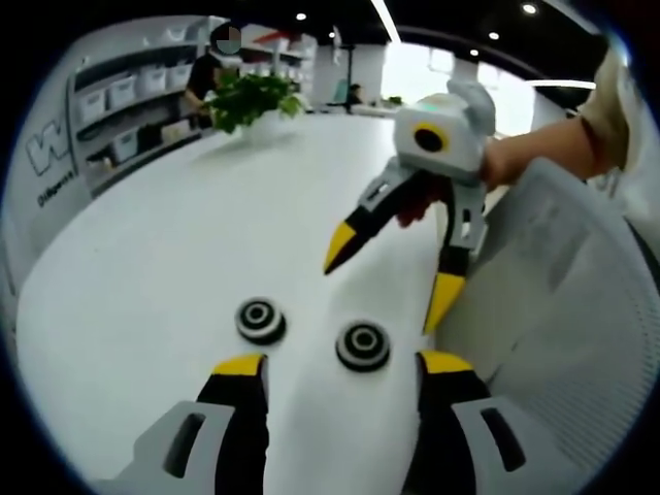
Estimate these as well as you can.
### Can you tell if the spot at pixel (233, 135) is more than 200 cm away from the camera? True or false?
False.

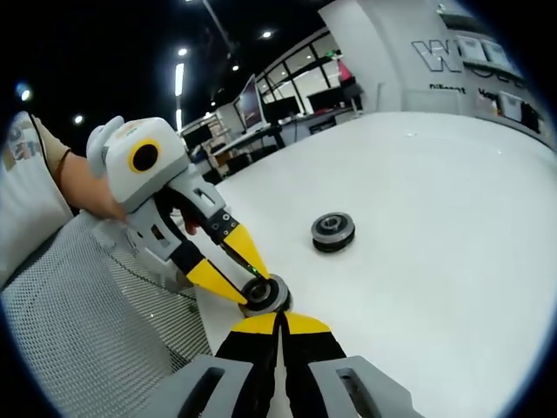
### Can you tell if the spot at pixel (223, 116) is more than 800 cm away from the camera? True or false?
False.

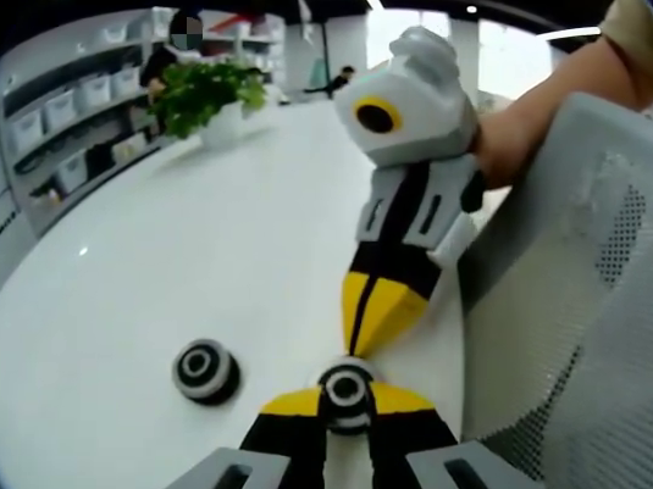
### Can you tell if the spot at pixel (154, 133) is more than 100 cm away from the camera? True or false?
True.

